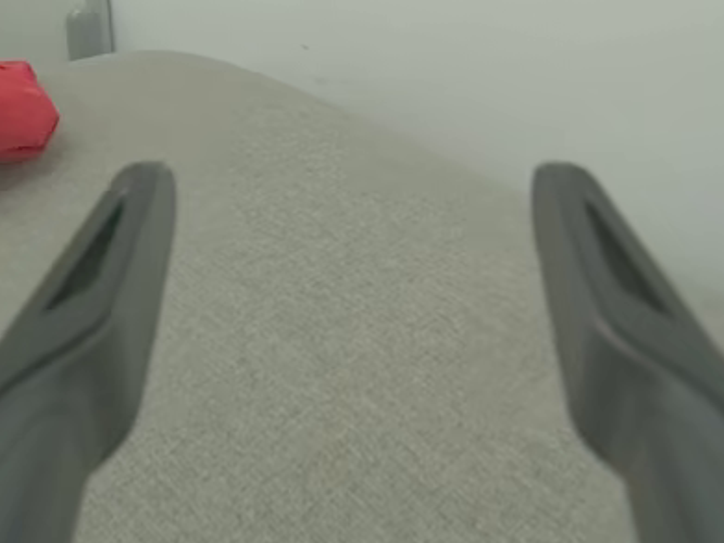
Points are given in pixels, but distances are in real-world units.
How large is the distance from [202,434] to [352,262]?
0.130 m

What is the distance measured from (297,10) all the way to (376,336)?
1.717 feet

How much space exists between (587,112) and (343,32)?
0.250m

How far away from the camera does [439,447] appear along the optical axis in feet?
1.114

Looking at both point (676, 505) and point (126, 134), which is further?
point (126, 134)

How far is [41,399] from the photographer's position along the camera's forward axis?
0.079 meters

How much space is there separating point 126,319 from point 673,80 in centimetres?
57.8

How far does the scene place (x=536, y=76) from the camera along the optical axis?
67.2 centimetres

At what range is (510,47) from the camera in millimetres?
677

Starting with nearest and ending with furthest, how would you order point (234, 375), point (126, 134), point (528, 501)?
point (528, 501) < point (234, 375) < point (126, 134)

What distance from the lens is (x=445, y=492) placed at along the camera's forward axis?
323 mm

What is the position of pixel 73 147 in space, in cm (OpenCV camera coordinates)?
(-16.6, -7.2, 51.1)

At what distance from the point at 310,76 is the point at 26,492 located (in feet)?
2.643

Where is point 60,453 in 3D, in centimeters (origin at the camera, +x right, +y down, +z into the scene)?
(-2.5, 1.5, 7.8)

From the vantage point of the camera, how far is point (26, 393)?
0.258 feet

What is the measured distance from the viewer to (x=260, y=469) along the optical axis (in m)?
0.325

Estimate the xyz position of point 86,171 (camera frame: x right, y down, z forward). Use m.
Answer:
(-0.151, -0.055, 0.488)

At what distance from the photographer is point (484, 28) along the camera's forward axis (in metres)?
0.688

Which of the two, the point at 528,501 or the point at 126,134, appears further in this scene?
the point at 126,134

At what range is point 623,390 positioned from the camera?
8.2cm

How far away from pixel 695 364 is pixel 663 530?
14mm

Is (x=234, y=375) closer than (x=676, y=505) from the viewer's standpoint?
No

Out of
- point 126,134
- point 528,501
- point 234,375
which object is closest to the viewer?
point 528,501
